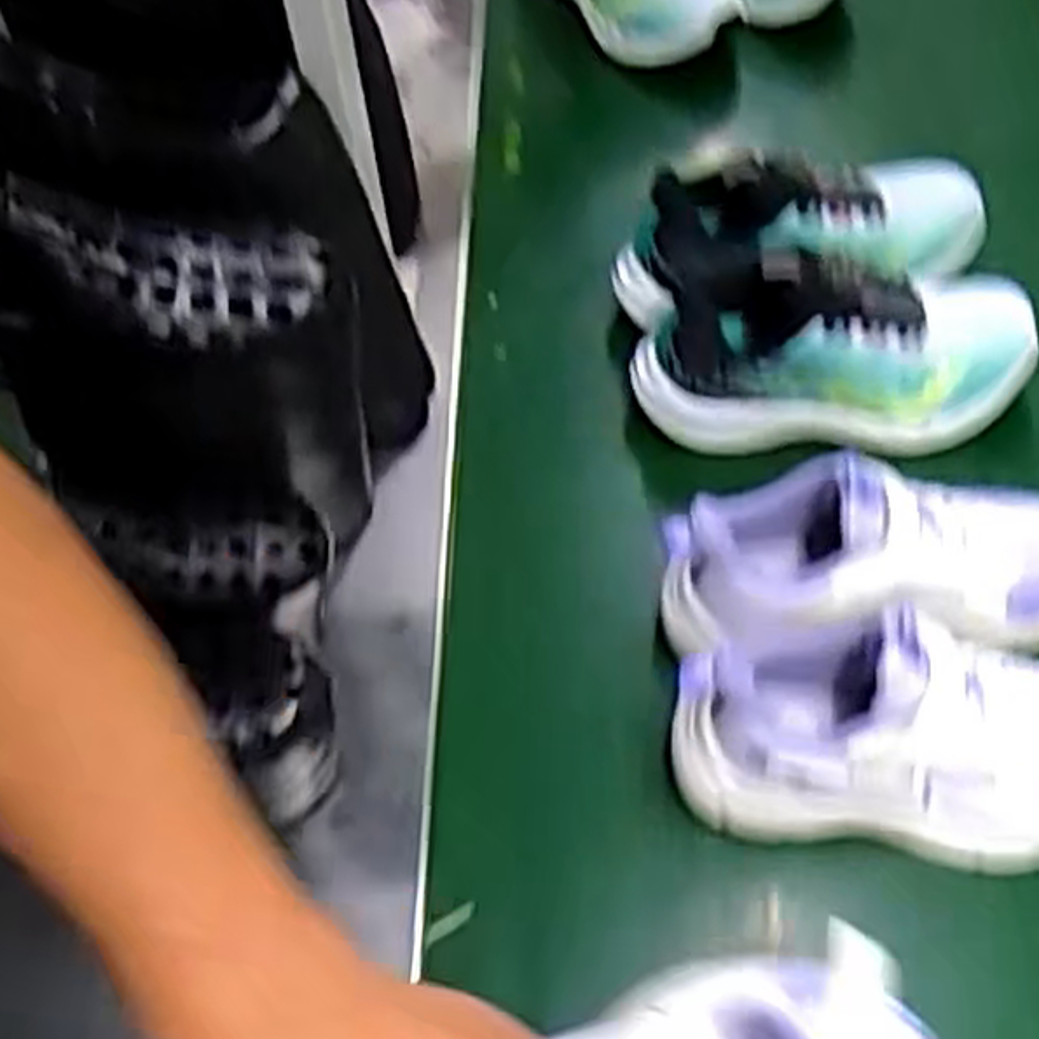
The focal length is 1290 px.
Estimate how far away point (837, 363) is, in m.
0.70
